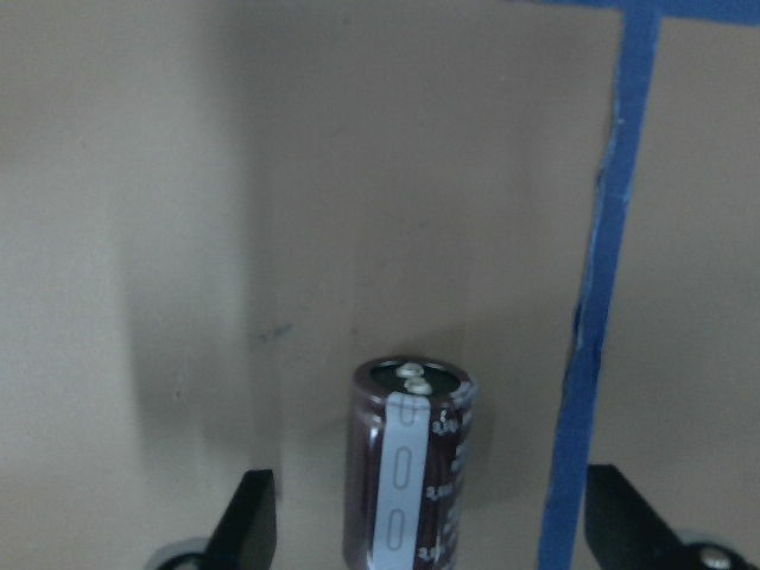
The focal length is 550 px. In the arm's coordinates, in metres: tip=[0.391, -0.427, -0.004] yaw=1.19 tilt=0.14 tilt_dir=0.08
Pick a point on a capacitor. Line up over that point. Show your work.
Capacitor: pixel (410, 422)
Where the gripper would land: (425, 484)
Offset right in the picture ≈ -0.007 m
Offset up in the picture ≈ 0.036 m
Picture right, in the arm's axes = (cos(yaw), sin(yaw)) = (cos(1.19), sin(1.19)) = (0.372, 0.928)
Picture up, in the arm's axes = (-sin(yaw), cos(yaw)) = (-0.928, 0.372)
Move = offset right · picture right + offset up · picture up = -0.007 · (0.372, 0.928) + 0.036 · (-0.928, 0.372) = (-0.036, 0.007) m
Goal = tip + move = (0.391, -0.427) + (-0.036, 0.007) = (0.355, -0.420) m
Length of the move = √((-0.036)² + 0.007²) = 0.037 m
Already lined up (within 0.02 m)? 0.037 ≥ 0.02, so no
